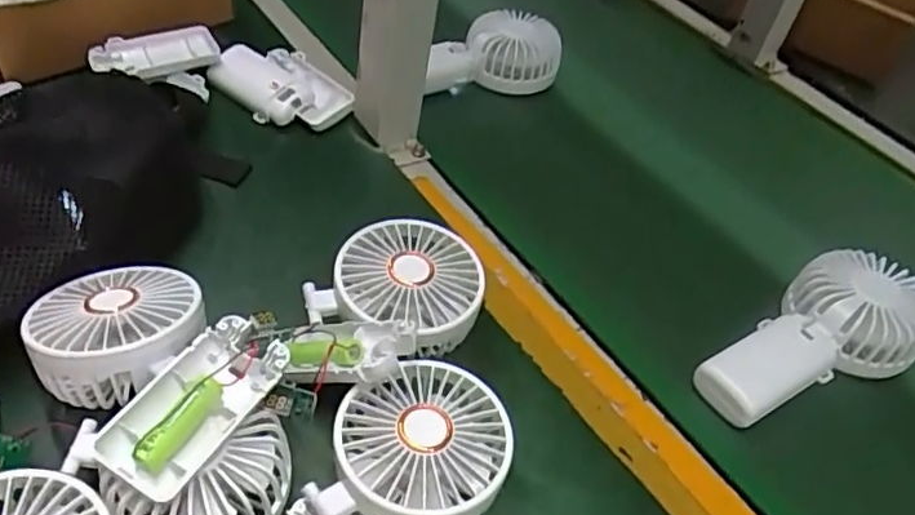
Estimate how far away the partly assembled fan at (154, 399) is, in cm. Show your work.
Opposite edges: (203, 311), (64, 468)
True size ≈ 10.7 cm
Size in the image = √((203 − 64)² + (468 − 311)²) = 210 px
Focal length ≈ 730 px
Distance from the camera = focal length × true size / size in the image = 730 × 10.7 / 210 = 37.2 cm
